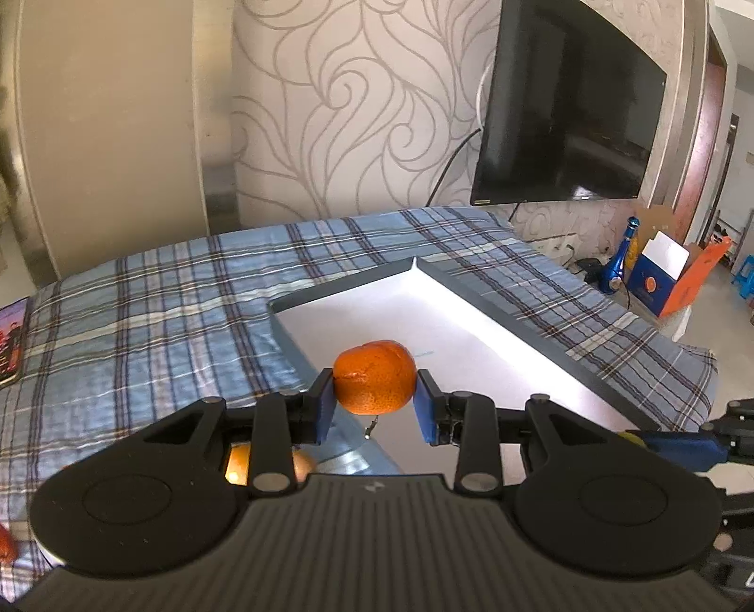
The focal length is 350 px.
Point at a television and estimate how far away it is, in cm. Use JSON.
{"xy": [574, 102], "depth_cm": 65.6}
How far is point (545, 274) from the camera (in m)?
0.458
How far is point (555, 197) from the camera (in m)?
0.816
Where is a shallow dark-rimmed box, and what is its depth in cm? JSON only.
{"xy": [456, 334], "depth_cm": 33.6}
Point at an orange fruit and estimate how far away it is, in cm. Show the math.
Position in the image: (375, 374)
Edges: (370, 342), (379, 414)
Apparent span = sqrt((379 - 370)^2 + (414 - 342)^2) = 73 px
Real span ≈ 3.0 cm
Distance = focal length * real span / apparent span = 350 * 3.0 / 73 = 14.4 cm
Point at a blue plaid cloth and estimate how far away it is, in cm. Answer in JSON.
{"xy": [145, 334], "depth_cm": 30.1}
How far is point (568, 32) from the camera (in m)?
0.524
